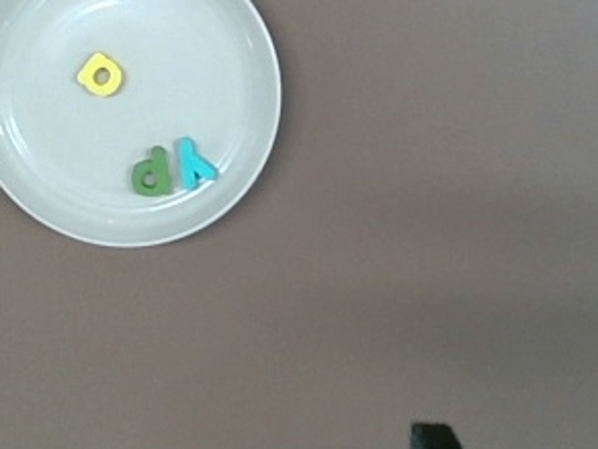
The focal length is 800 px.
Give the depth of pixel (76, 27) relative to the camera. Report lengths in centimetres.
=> Close to 49.0 cm.
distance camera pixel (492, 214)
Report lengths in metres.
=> The camera is 0.557 m from pixel (492, 214).
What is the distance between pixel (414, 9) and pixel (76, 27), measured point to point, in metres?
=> approx 0.219 m
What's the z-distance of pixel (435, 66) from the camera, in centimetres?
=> It's roughly 52.5 cm from the lens.
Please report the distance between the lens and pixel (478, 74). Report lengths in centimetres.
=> I'd estimate 52.9 cm.
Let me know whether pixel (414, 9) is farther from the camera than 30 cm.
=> Yes.
